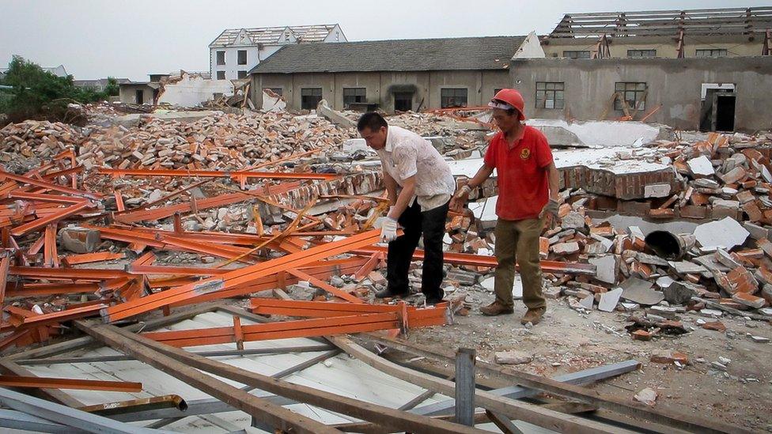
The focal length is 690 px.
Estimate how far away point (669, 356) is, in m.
4.611
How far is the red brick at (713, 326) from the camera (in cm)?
537.1
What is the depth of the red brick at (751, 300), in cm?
594.5
